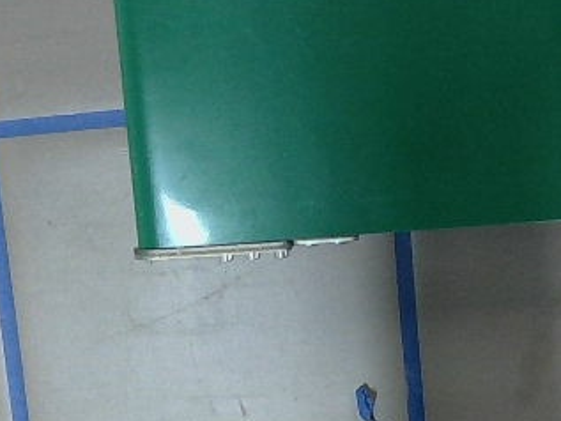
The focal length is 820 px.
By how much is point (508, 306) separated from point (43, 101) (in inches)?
11.87

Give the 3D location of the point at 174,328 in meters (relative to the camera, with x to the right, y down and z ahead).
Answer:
(-0.064, 0.071, 0.499)

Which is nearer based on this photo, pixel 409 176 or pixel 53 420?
pixel 409 176

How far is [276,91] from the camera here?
40.9 cm

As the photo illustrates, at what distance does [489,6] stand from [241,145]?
140 millimetres

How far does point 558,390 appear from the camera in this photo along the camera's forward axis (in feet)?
1.590

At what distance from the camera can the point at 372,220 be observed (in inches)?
16.17

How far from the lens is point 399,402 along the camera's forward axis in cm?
49.2

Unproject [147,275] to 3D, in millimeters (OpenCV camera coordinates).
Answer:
(-79, 39, 498)

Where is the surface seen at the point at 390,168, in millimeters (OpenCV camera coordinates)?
(55, -21, 408)

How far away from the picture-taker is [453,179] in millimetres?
406

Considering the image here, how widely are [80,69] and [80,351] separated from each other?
0.553 feet

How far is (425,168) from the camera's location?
407mm

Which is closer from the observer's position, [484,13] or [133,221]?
[484,13]

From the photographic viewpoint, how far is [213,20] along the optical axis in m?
0.408

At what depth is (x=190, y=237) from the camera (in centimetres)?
41.8

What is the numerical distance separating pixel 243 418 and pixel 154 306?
8.7cm

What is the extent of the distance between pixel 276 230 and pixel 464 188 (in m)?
0.097

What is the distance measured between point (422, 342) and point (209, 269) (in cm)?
13.5

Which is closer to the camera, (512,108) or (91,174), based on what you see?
(512,108)

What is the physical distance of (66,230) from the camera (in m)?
0.499
